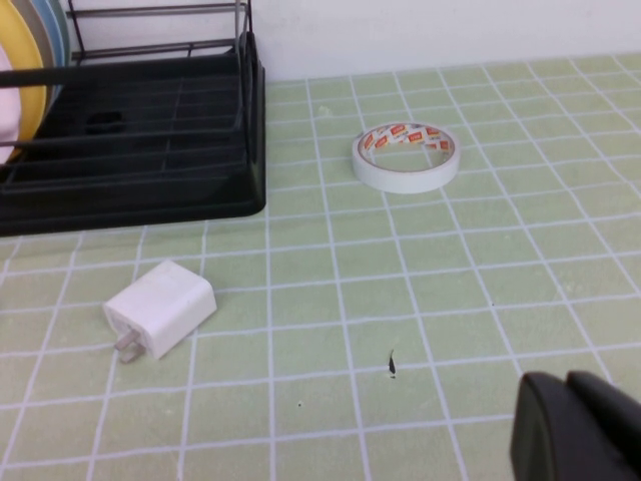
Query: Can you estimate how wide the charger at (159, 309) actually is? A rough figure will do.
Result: The charger at (159, 309): about 66 millimetres.
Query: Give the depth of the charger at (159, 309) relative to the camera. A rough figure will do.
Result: 374 millimetres or so.
